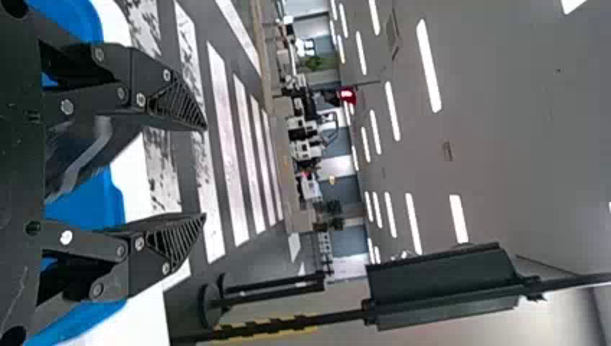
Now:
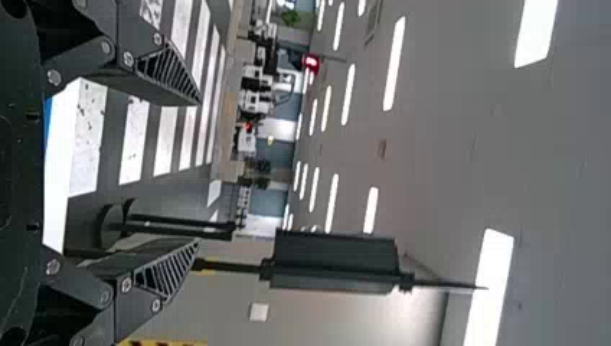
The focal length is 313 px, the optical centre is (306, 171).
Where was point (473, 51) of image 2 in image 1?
[509, 19]
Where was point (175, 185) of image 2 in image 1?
[257, 249]
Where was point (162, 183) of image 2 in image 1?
[245, 251]
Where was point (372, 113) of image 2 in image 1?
[423, 118]
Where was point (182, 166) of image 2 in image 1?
[258, 229]
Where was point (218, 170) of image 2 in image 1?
[292, 224]
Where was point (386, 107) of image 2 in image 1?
[436, 108]
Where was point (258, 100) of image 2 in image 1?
[309, 146]
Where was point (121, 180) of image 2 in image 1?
[209, 259]
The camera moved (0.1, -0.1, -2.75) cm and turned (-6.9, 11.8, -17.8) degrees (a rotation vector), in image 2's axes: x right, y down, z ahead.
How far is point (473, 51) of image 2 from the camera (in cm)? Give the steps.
Match in image 1: (509, 19)
Lens distortion: small
Without the rotation = (509, 19) rotated by (6.9, -11.8, 17.8) degrees = (474, 49)
Disparity in y = 49 - 51 = -2 px, too small to triangulate
Depth by eye ≈ 265.1 cm
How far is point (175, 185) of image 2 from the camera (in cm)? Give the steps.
Match in image 1: (257, 249)
Lens distortion: small
Without the rotation = (257, 249) rotated by (6.9, -11.8, 17.8) degrees = (173, 184)
Disparity in x = 173 - 175 = -2 px, too small to triangulate
Depth by eye ≈ 376.4 cm
